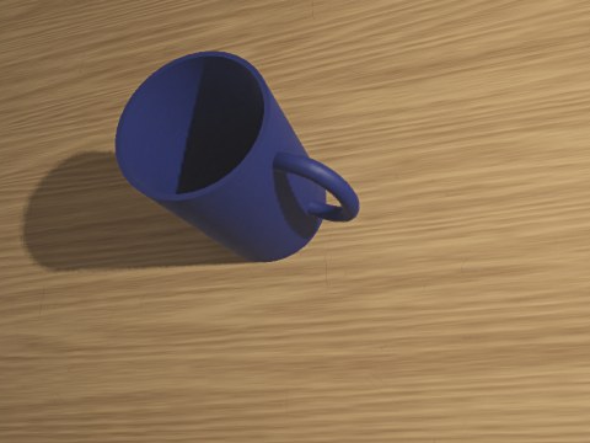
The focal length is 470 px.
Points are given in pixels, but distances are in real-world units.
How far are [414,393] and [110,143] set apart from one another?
0.301m

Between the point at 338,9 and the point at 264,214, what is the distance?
0.209m

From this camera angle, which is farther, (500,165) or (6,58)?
(6,58)

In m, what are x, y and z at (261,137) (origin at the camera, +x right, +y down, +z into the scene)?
(-0.015, -0.038, 0.213)

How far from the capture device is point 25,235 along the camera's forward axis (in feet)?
1.259

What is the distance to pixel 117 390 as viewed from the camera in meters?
0.314

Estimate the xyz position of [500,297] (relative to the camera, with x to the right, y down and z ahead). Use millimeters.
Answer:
(119, 44, 262)

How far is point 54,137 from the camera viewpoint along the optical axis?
0.412 m

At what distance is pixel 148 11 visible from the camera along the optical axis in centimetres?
43.2

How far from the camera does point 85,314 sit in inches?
13.47

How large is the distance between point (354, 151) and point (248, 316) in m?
0.132

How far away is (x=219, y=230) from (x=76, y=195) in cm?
18.7

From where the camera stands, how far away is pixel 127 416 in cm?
30.6

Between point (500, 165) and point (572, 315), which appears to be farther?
point (500, 165)

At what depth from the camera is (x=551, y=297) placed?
0.254 metres

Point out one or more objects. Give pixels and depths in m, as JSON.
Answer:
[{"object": "mug", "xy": [209, 139], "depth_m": 0.302}]

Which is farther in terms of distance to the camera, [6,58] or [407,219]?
[6,58]

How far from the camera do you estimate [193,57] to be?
24.2cm
